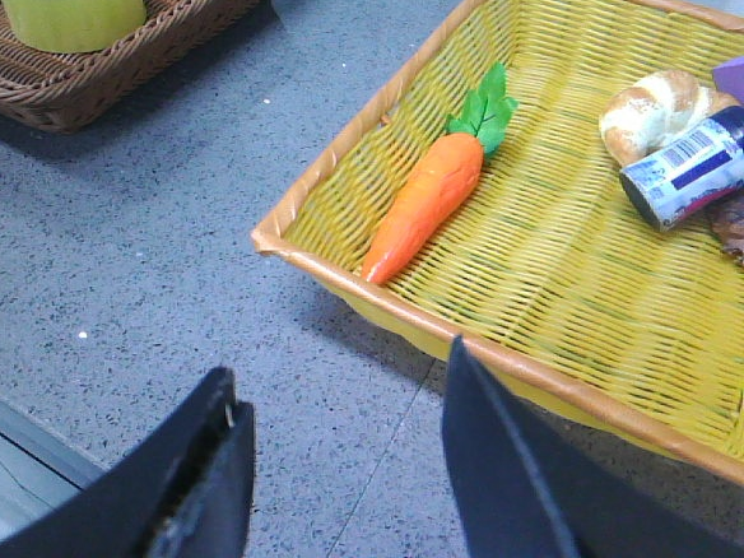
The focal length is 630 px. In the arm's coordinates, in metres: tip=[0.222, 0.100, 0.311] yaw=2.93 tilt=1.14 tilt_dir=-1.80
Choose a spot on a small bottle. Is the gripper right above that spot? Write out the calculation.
Small bottle: at (697, 170)
Spot straight below the gripper: below the image
Gap right in the image ~ 0.221 m
Gap up in the image ~ 0.238 m
Image right, in the arm's axes = (cos(yaw), sin(yaw)) = (cos(2.93), sin(2.93)) = (-0.978, 0.210)
Image up, in the arm's axes = (-sin(yaw), cos(yaw)) = (-0.210, -0.978)
Move = gap right * image right + gap up * image up = 0.221 * (-0.978, 0.210) + 0.238 * (-0.210, -0.978) = (-0.266, -0.186) m
Goal = tip + move = (0.222, 0.100) + (-0.266, -0.186) = (-0.044, -0.086) m
Length of the move = sqrt((-0.266)**2 + (-0.186)**2) = 0.325 m
Lined up (within 0.02 m)? 0.325 >= 0.02, so no
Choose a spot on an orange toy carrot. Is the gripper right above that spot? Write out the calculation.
Orange toy carrot: at (445, 175)
Spot straight below the gripper: below the image
Gap right in the image ~ 0.072 m
Gap up in the image ~ 0.246 m
Image right, in the arm's axes = (cos(yaw), sin(yaw)) = (cos(2.93), sin(2.93)) = (-0.978, 0.210)
Image up, in the arm's axes = (-sin(yaw), cos(yaw)) = (-0.210, -0.978)
Move = gap right * image right + gap up * image up = 0.072 * (-0.978, 0.210) + 0.246 * (-0.210, -0.978) = (-0.122, -0.225) m
Goal = tip + move = (0.222, 0.100) + (-0.122, -0.225) = (0.100, -0.125) m
Length of the move = sqrt((-0.122)**2 + (-0.225)**2) = 0.256 m
Lined up (within 0.02 m)? 0.256 >= 0.02, so no
